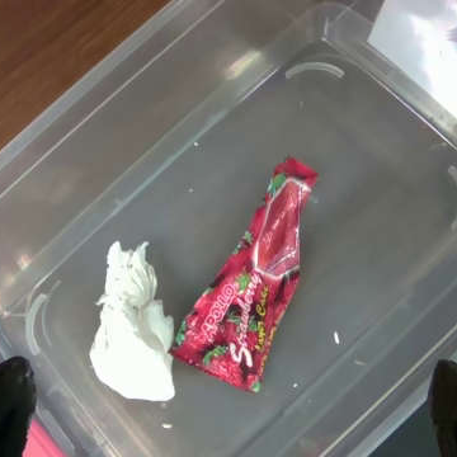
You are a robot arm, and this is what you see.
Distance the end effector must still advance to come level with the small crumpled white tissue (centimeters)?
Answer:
Approximately 11.1 centimetres.
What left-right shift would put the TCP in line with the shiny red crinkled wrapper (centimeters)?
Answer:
It comes to 1.3 centimetres right.
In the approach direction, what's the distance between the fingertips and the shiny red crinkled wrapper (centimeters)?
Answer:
It's 13.5 centimetres.
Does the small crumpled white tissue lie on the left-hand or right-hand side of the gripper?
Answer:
Should be left.
